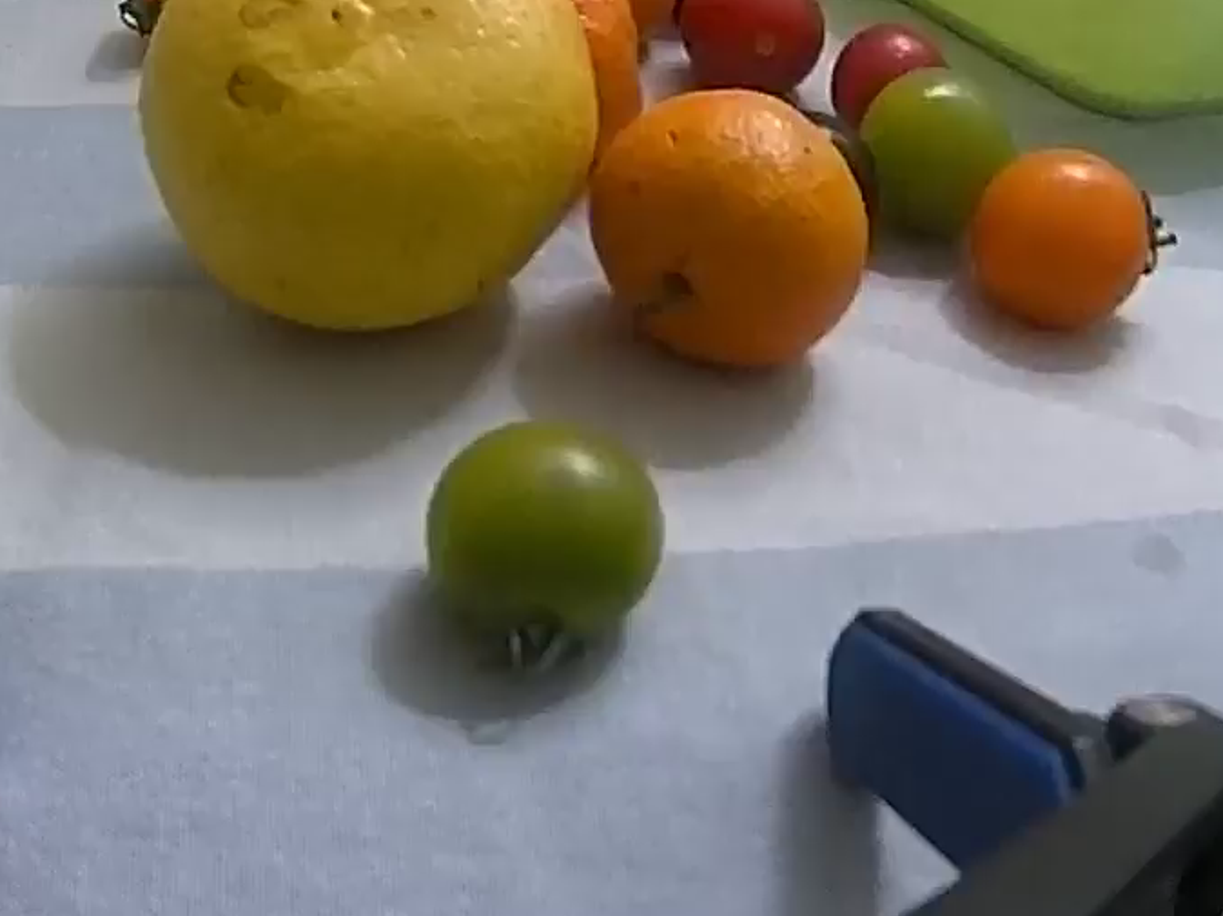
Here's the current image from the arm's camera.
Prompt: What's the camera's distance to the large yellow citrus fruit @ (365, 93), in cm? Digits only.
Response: 17.4

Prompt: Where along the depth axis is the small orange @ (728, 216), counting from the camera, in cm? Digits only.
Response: 18.1

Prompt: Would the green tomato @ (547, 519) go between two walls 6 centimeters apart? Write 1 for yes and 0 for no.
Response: 1

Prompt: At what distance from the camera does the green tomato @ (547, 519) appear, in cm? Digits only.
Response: 14.7

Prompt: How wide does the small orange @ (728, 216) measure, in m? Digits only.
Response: 0.038

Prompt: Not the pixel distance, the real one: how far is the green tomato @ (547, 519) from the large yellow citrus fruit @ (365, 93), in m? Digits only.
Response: 0.061

